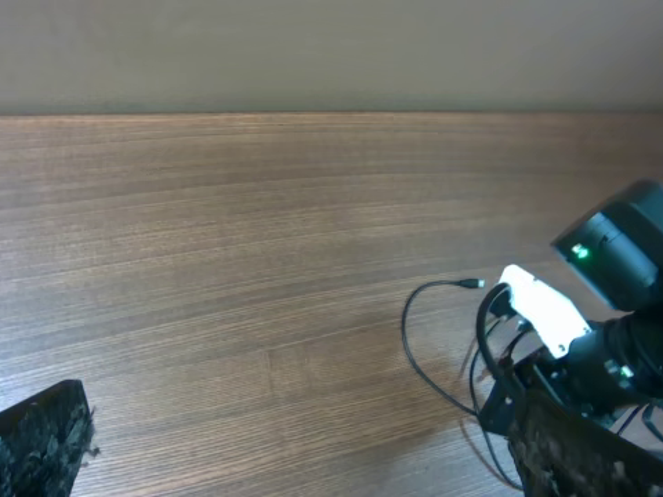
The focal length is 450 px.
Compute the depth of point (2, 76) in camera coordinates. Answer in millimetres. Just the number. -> 413
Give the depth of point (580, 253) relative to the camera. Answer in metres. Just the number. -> 0.298
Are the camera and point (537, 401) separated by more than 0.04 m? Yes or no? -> yes
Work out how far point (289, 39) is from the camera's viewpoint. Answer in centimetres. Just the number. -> 46.6
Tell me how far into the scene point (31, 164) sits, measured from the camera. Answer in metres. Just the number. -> 0.426
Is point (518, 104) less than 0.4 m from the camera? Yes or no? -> no
